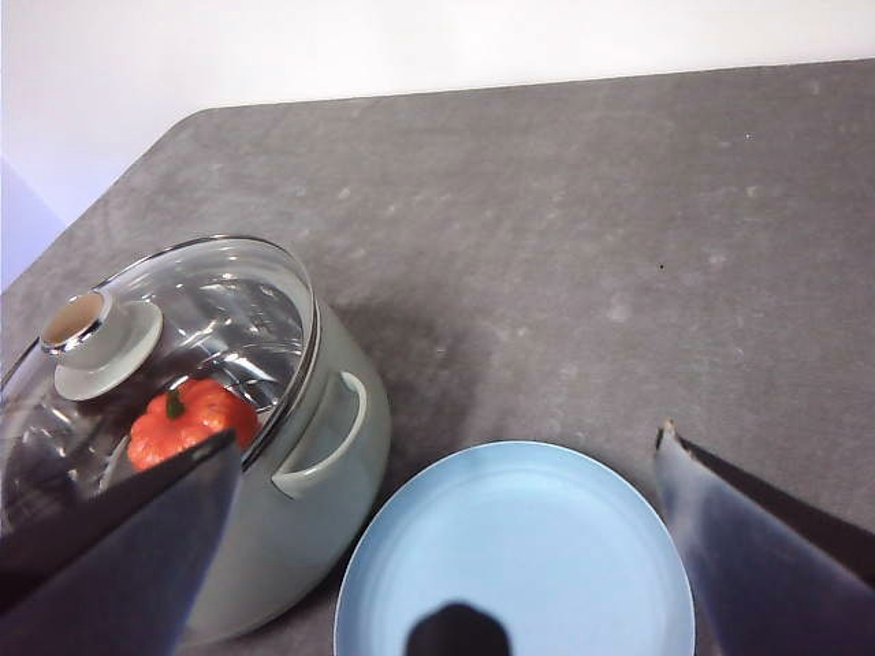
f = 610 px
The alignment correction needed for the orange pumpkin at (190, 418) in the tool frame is 6 inches to the left and 5 inches down.
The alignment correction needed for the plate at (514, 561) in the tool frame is 2 inches to the right and 8 inches down.
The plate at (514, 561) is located 11 inches from the end effector's fingertips.
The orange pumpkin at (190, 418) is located 12 inches from the end effector's fingertips.
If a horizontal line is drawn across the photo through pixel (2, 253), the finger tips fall below it.
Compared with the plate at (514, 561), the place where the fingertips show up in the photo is higher.
